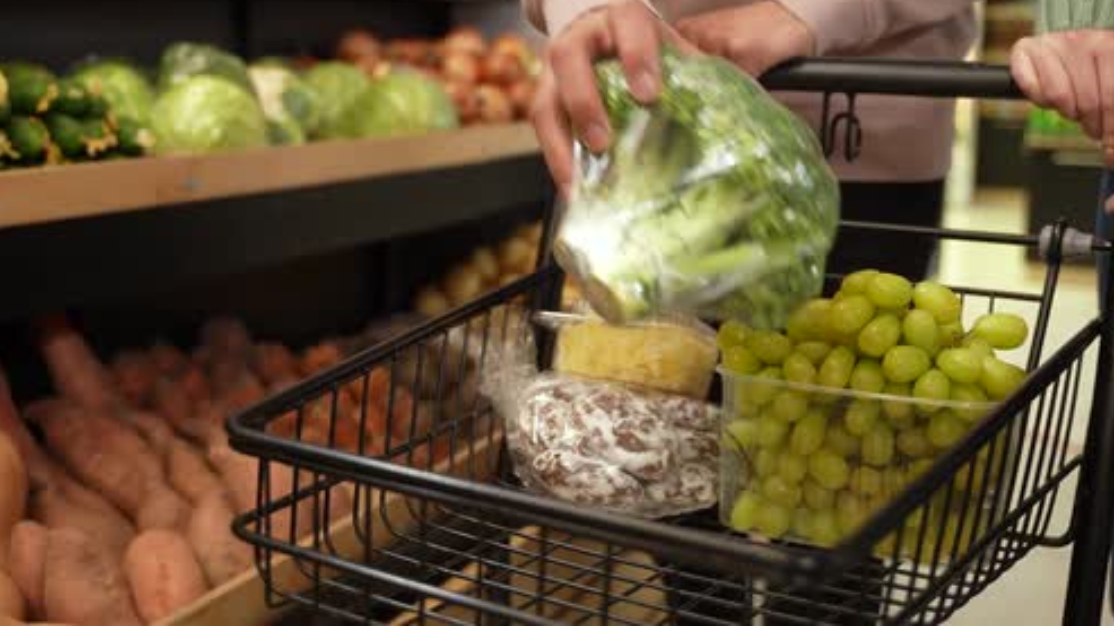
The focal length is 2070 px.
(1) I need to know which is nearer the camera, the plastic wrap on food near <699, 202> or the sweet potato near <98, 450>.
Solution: the plastic wrap on food
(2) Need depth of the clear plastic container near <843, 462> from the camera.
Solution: 46.3 in
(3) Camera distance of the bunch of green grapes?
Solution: 46.2 in
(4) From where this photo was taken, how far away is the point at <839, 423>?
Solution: 46.4 in
